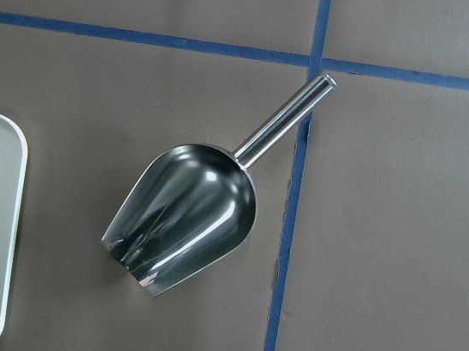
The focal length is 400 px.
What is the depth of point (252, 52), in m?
0.36
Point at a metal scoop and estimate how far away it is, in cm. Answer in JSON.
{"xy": [187, 212], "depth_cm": 33.3}
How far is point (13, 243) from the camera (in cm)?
36.4
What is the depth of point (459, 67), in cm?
35.1
